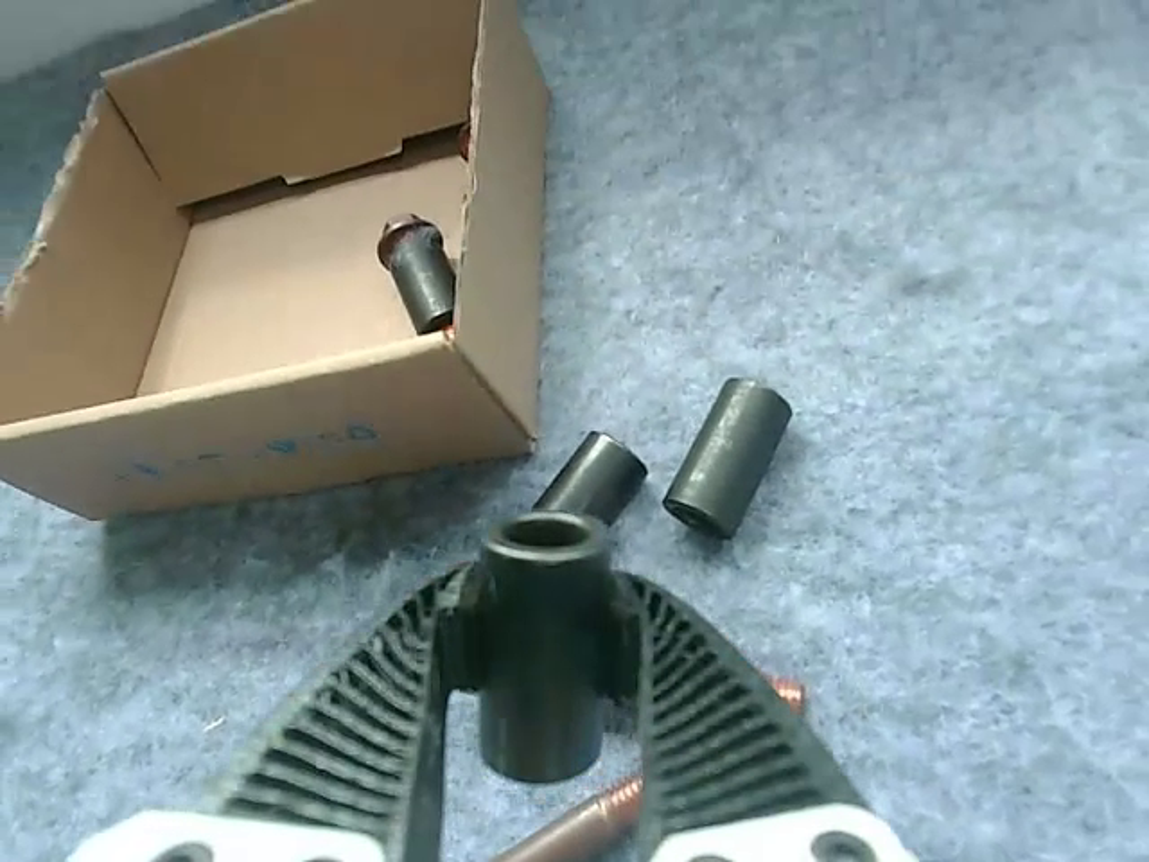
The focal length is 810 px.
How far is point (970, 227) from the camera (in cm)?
20.7
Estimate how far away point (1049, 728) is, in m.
0.151
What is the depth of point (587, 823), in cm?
16.2
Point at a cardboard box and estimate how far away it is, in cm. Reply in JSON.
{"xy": [209, 342], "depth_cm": 28.3}
